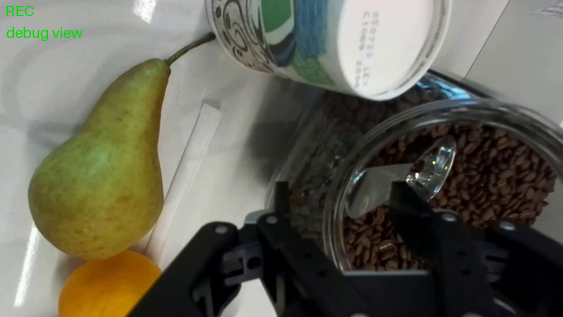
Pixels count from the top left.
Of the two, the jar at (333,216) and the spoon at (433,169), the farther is the spoon.
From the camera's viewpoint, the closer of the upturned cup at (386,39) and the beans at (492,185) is the upturned cup.
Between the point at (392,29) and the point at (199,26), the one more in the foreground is the point at (392,29).
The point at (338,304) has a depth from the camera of 2.9 inches.
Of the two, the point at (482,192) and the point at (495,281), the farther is the point at (482,192).
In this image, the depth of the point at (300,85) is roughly 10.0 inches.
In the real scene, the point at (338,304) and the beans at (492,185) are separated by 8.5 inches, point to point.
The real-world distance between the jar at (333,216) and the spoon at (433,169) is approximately 4.0 inches.
